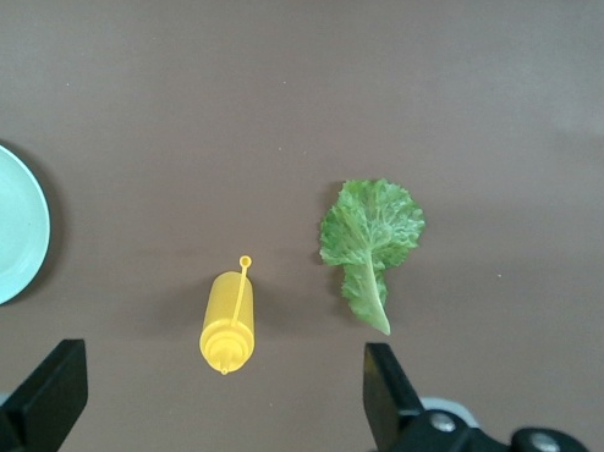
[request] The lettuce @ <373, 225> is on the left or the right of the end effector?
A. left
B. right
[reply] B.
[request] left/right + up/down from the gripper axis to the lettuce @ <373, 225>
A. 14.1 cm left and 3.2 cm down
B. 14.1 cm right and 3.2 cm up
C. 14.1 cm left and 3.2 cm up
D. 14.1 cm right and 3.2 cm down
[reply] D.
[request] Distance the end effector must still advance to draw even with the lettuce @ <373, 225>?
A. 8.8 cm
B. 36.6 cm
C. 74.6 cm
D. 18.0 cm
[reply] B.
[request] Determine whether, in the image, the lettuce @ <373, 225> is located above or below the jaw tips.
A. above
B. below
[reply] A.
